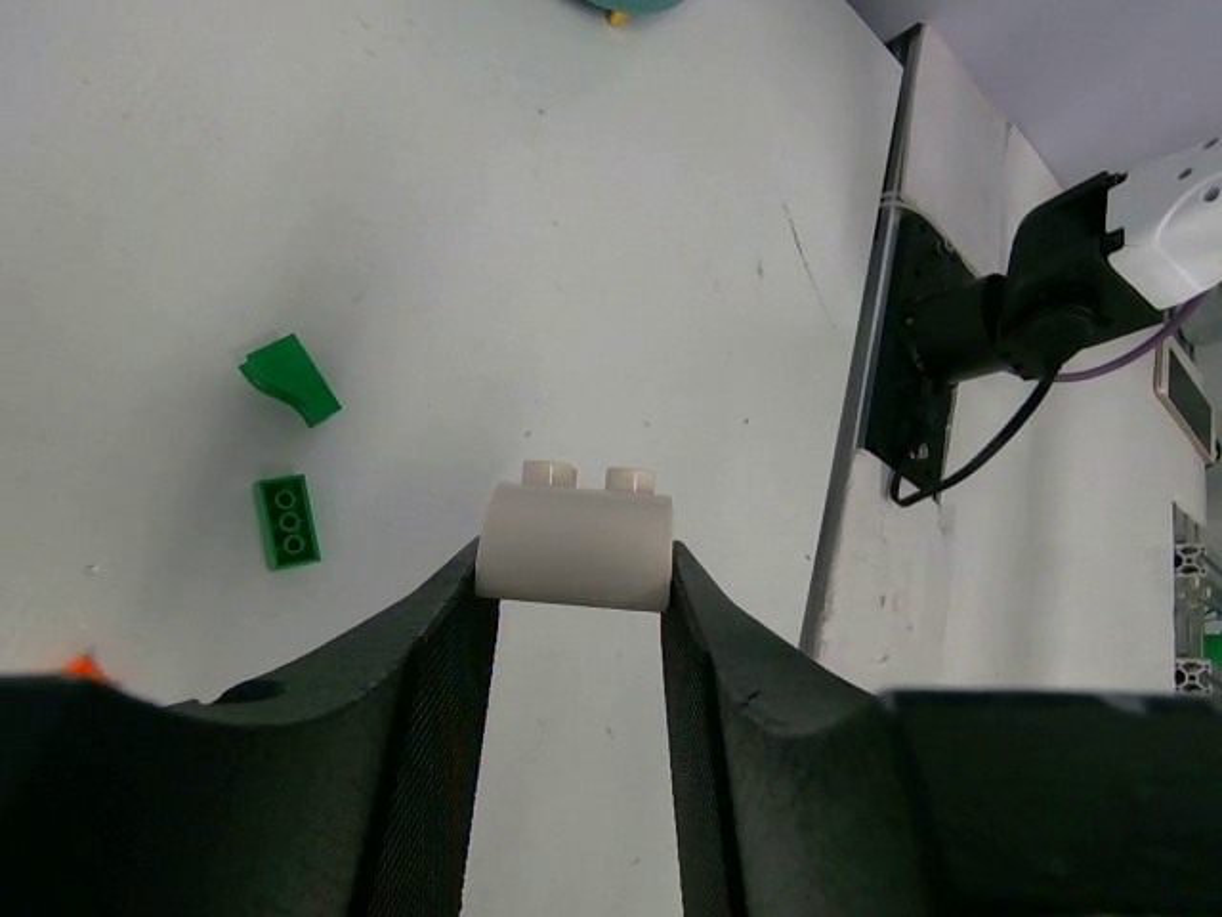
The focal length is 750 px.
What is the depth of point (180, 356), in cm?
25.6
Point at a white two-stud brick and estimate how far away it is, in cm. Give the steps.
Pixel: (575, 545)
Endpoints: (484, 526), (673, 543)
Span in pixels = √((673 − 484)² + (543 − 526)²) = 190 px
Actual span ≈ 3.1 cm
Depth = focal length × actual span ÷ span in pixels = 750 × 3.1 ÷ 190 = 12.2 cm
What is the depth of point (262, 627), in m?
0.258
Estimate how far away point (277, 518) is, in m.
0.260
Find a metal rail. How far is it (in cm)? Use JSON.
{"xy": [844, 455], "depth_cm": 46.3}
